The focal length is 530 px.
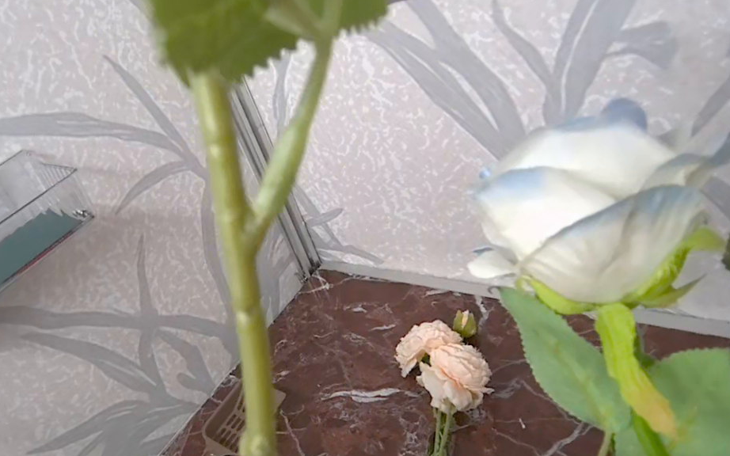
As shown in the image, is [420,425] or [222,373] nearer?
[420,425]

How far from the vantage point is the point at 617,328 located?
0.596 feet

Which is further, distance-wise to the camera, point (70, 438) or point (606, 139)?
point (70, 438)

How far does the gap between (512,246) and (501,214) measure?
11 mm

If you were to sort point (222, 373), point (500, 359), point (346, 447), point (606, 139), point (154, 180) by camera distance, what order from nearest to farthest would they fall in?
point (606, 139) → point (346, 447) → point (500, 359) → point (154, 180) → point (222, 373)

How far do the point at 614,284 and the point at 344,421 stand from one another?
0.508 metres

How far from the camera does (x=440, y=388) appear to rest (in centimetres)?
59.0

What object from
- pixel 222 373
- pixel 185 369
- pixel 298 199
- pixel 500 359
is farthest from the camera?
pixel 298 199

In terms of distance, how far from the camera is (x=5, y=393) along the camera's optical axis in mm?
561

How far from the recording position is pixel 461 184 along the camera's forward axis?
0.714m

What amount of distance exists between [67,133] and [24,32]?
0.368 ft

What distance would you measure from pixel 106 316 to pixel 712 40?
0.679 metres

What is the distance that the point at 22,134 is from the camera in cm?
57.0

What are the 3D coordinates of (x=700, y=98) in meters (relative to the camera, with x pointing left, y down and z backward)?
(-0.271, -0.097, -0.537)

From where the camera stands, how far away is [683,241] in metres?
0.177

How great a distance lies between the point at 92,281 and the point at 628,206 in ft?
2.121

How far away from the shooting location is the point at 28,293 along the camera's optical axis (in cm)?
57.8

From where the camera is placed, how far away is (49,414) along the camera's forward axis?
605mm

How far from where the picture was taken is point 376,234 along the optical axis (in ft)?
2.767

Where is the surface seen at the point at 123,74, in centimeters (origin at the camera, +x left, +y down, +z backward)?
(31.7, -18.8, -66.8)

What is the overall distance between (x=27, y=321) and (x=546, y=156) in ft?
2.063

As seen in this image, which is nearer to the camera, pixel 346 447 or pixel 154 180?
pixel 346 447

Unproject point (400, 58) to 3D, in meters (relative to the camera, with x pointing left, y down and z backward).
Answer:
(-0.030, -0.177, -0.652)
